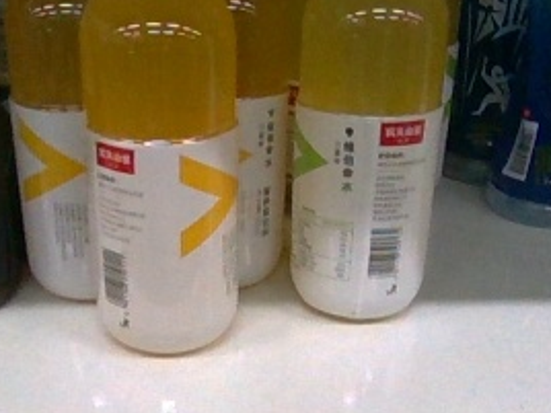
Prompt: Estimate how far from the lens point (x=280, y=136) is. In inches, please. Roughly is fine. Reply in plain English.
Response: From the lens, point (x=280, y=136) is about 16 inches away.

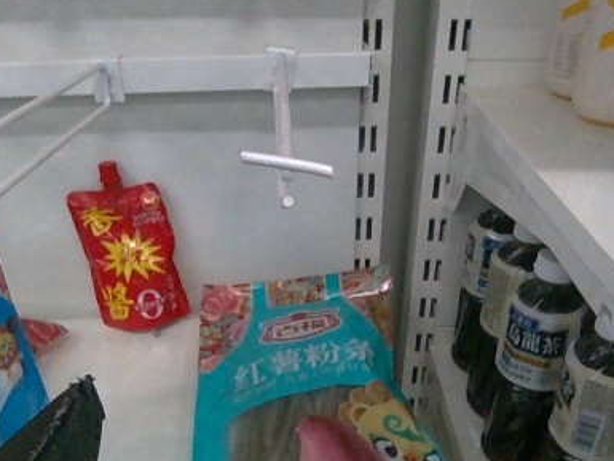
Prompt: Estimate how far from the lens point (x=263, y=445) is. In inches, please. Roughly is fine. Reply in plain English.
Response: From the lens, point (x=263, y=445) is about 19 inches away.

